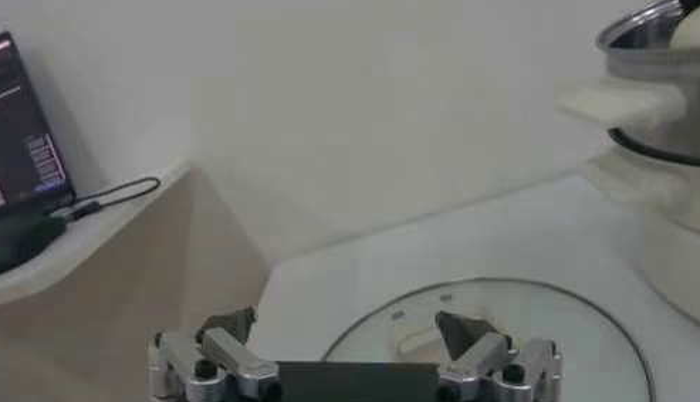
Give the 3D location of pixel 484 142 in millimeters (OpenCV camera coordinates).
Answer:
(189, -81, 665)

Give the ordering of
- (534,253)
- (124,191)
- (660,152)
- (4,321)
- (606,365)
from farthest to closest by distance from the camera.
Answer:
(4,321)
(124,191)
(534,253)
(606,365)
(660,152)

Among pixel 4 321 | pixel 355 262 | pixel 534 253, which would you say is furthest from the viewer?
pixel 4 321

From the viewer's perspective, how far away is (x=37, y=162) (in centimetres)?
65.8

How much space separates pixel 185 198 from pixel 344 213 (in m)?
0.249

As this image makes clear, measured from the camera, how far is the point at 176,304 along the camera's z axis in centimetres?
78.8

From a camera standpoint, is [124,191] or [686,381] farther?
[124,191]

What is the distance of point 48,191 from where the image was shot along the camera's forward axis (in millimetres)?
663

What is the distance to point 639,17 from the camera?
412mm

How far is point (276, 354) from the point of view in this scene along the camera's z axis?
1.684 feet

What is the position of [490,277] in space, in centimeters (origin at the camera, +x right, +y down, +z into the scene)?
(15.4, 8.4, 51.9)

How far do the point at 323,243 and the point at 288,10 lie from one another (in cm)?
34.2

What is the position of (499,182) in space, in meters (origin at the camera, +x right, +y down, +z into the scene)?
(0.214, -0.026, 0.684)

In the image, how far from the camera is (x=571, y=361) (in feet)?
1.241

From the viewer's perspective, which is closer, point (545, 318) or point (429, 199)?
point (545, 318)

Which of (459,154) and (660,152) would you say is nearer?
(660,152)

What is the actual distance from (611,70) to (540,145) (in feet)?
1.073

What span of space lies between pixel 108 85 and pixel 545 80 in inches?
24.16

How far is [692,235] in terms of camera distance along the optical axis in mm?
333

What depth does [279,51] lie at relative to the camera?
63.6cm

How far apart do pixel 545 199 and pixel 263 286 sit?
1.472 ft

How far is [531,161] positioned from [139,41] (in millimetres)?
576

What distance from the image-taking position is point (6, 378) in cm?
86.2
